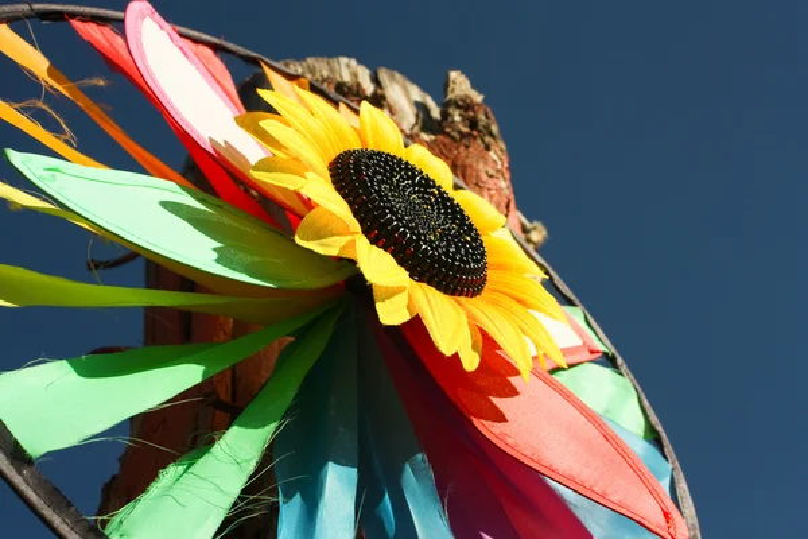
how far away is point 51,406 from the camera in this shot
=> 42.0 cm
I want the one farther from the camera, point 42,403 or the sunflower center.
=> the sunflower center
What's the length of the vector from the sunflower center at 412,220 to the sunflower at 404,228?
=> 0.9 cm
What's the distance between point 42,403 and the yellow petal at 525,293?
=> 19.0 cm
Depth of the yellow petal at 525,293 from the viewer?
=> 53.0 cm
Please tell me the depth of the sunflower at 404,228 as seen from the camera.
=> 49.0 cm
